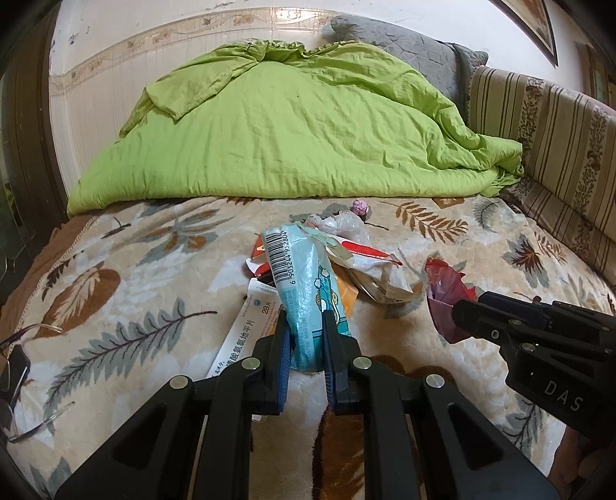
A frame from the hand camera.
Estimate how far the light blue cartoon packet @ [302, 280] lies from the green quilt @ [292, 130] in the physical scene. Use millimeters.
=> 434mm
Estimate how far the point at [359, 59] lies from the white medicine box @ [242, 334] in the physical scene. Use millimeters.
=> 775mm
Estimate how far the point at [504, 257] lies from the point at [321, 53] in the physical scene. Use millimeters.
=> 771mm
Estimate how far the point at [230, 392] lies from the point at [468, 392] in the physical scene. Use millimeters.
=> 199mm
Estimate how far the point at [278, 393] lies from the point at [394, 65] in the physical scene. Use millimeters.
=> 813mm
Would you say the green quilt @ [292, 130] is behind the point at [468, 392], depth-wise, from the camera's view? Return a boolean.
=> true
